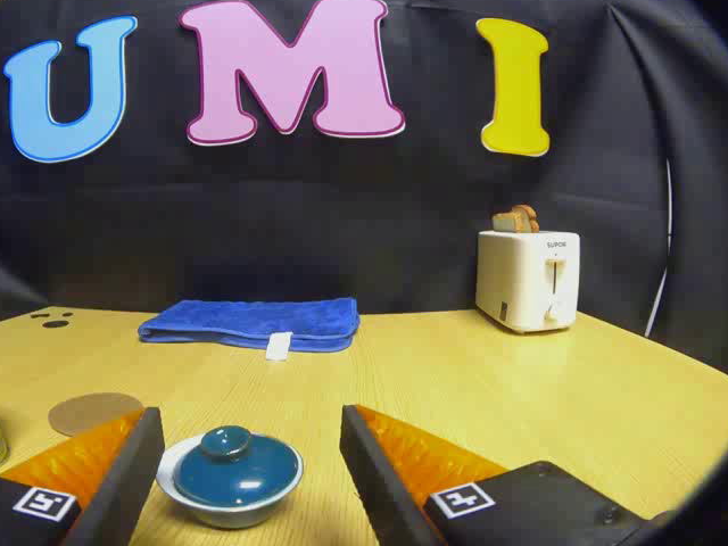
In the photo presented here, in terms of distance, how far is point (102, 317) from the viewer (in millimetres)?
619

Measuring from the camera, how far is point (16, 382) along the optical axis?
0.28m

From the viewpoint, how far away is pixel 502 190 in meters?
0.67

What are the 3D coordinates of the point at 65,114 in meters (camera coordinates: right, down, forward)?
(-0.540, -0.352, 0.456)

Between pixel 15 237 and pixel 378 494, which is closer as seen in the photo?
pixel 378 494

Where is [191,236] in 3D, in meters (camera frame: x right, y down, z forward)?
(-0.317, -0.078, 0.618)

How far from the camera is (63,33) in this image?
382 mm

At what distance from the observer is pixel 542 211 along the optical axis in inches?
27.30

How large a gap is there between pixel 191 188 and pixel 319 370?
1.389 feet

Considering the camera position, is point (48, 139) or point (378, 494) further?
point (48, 139)

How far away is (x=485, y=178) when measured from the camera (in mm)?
659

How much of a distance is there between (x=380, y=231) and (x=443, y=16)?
491 millimetres

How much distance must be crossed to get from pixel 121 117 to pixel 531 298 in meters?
0.78

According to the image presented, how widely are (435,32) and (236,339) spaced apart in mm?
705

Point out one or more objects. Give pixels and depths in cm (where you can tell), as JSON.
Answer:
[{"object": "table", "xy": [544, 407]}, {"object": "round brown coaster", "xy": [93, 413], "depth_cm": 25.7}, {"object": "white toaster", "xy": [528, 279], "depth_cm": 53.2}, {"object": "teacup", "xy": [229, 478], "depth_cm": 14.4}, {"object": "folded blue towel", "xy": [255, 323], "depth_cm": 58.3}]

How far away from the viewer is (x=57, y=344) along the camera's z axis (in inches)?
17.25

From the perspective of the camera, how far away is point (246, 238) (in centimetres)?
63.8

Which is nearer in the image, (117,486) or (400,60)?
(117,486)
